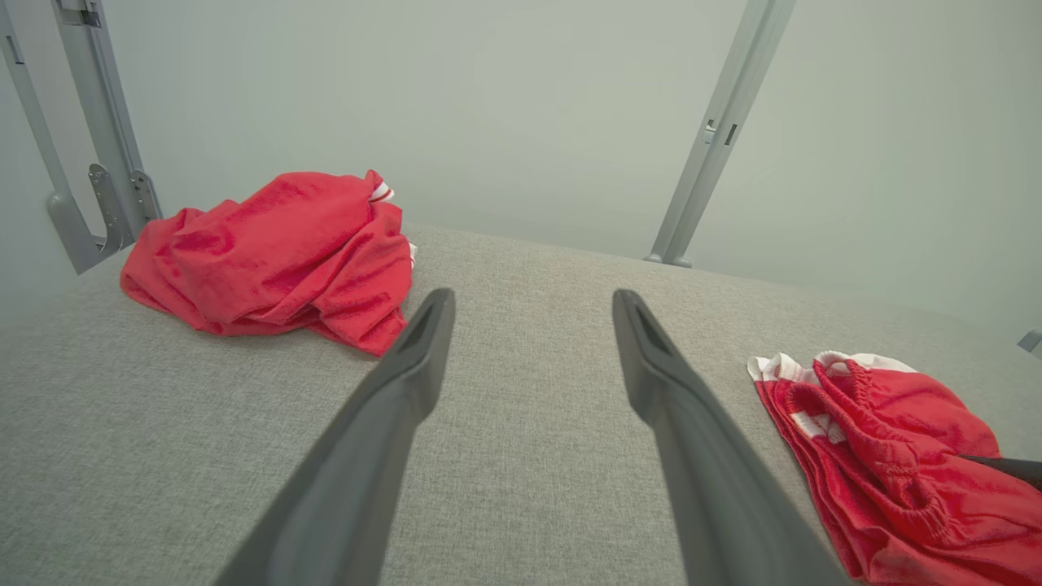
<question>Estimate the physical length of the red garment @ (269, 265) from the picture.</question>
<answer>19.7 cm.</answer>
